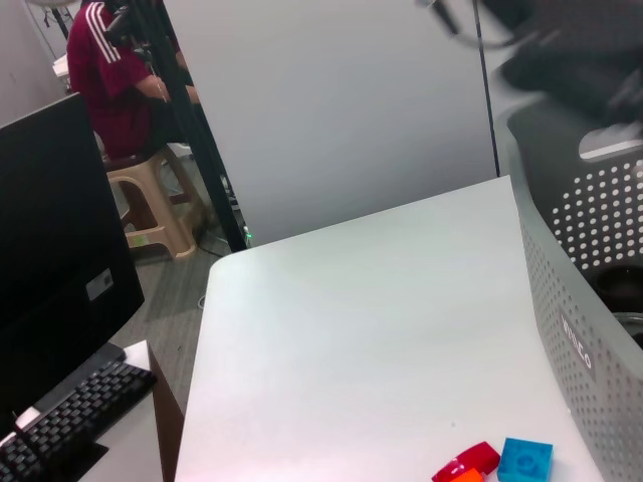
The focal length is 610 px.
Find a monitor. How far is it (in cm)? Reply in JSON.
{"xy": [60, 241], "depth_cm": 81.3}
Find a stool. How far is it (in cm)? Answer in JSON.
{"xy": [159, 202], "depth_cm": 239.8}
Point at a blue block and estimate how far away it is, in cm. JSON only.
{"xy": [523, 459], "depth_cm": 41.1}
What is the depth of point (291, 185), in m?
0.880
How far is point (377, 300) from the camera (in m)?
0.627
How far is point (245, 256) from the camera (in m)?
0.790
